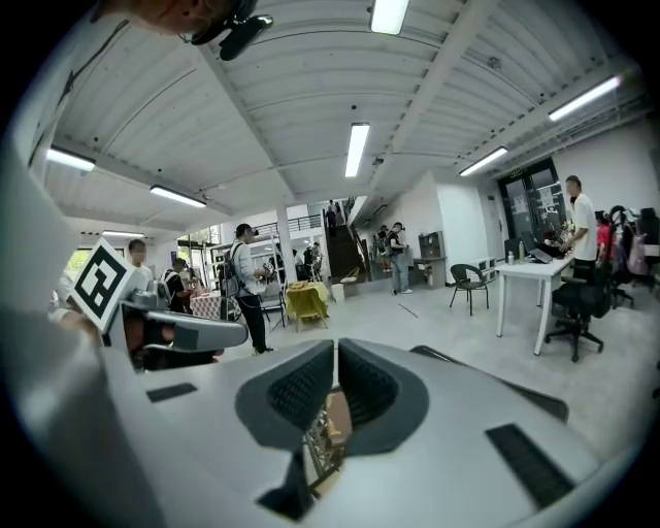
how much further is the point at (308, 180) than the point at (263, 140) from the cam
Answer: Roughly 1.51m farther from the camera.
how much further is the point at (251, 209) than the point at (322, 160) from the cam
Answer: Roughly 1.48m farther from the camera.
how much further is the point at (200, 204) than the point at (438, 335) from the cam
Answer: Roughly 0.71m farther from the camera.
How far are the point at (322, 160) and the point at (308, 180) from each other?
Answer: About 0.98m.
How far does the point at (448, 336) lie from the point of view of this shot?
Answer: Somewhere near 1.45m.
